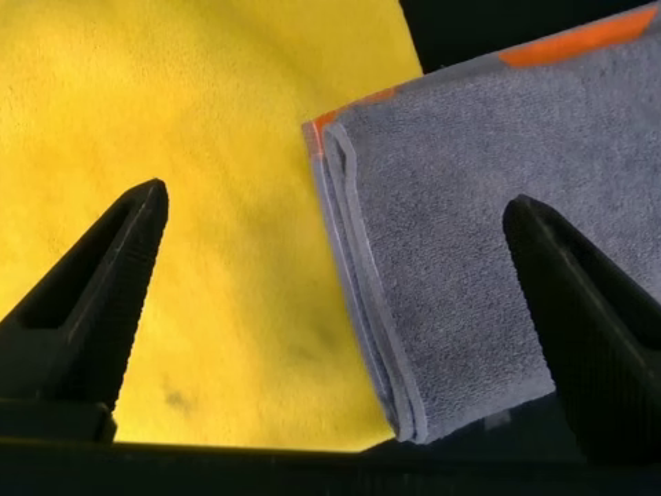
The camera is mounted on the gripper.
the spot at pixel column 470, row 106 range from camera (centimetres) = 21.1
viewer distance to the spot at pixel column 108, row 171 (centimetres) = 19.7
which farther the spot at pixel column 438, row 303 vs the spot at pixel column 653, row 251 = spot at pixel column 653, row 251
which nearer the spot at pixel column 105, row 157 vs the spot at pixel column 647, row 150 = spot at pixel column 105, row 157
